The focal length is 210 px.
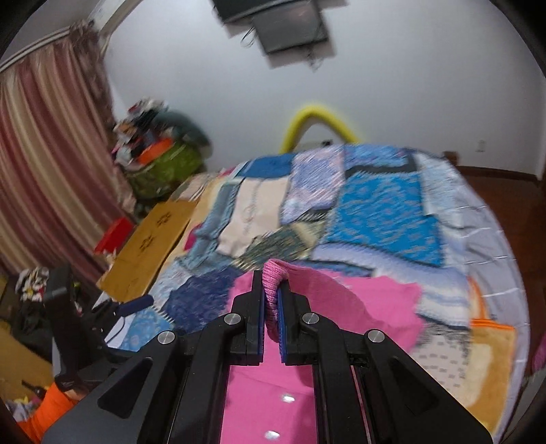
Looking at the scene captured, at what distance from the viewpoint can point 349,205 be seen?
0.471 meters

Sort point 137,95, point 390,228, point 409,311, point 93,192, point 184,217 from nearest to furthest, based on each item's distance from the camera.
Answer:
point 409,311
point 390,228
point 184,217
point 93,192
point 137,95

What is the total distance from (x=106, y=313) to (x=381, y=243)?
1.503 ft

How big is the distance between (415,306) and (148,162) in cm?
165.5

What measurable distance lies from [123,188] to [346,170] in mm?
1798

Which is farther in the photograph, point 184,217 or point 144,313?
point 184,217

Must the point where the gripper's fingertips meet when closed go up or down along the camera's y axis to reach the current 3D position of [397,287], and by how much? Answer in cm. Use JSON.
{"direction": "down", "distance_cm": 5.9}

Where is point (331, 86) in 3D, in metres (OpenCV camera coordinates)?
(0.393, -0.851, 1.029)

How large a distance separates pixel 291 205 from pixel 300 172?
0.124m

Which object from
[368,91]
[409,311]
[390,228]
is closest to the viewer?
[409,311]

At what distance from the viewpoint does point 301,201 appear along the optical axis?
558mm

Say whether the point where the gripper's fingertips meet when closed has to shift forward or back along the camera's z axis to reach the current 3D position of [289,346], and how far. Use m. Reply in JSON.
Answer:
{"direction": "back", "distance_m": 0.064}

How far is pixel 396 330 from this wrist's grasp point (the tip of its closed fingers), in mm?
224

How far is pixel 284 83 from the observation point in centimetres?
110.1

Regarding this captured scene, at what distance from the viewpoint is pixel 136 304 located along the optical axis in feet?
0.744

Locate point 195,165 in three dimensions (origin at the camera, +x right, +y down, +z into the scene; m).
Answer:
(-0.602, -0.517, 1.637)

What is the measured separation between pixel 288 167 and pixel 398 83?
0.983m

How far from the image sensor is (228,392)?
22.6cm

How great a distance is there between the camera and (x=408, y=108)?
929 mm

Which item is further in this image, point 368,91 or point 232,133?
point 232,133

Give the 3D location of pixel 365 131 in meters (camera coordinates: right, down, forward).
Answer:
(0.644, -0.625, 1.165)

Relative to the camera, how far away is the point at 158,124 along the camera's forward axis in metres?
1.297

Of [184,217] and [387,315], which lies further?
[184,217]

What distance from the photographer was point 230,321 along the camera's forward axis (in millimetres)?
74

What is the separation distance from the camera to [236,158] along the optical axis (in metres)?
1.656

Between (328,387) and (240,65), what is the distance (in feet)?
4.972

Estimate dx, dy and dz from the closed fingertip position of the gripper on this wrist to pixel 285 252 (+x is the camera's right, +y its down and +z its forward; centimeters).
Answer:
(3.9, 1.9, 32.2)
